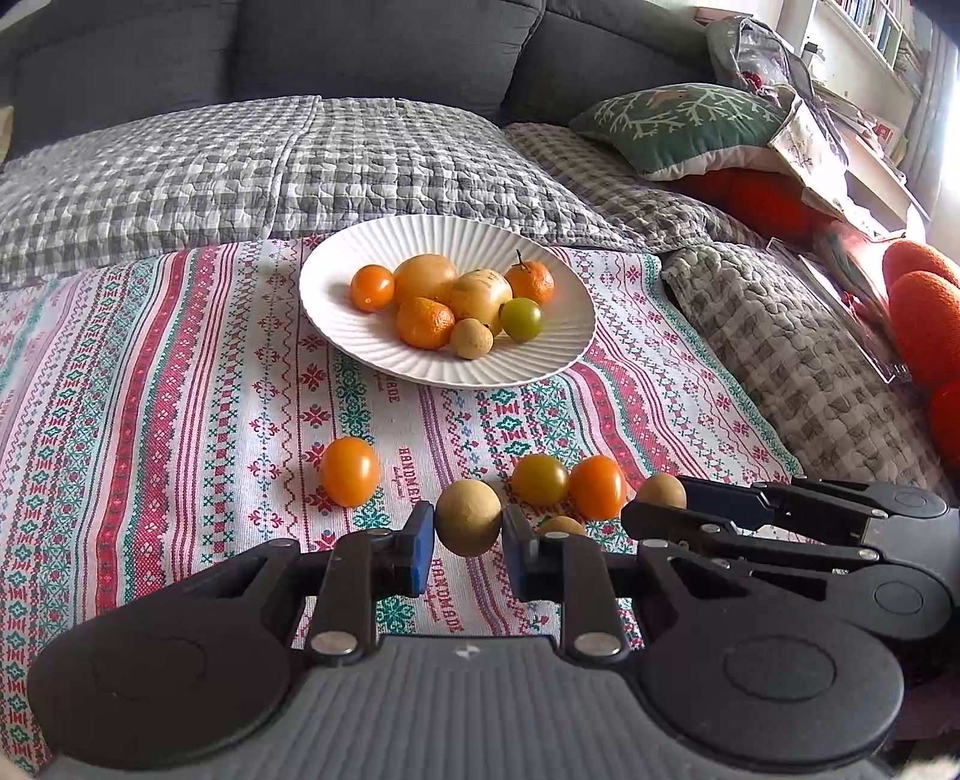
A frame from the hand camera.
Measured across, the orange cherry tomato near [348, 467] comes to 0.030 m.
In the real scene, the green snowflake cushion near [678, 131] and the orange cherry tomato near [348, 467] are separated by 0.595 m, point to point.
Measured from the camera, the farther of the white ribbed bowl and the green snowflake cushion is the green snowflake cushion.
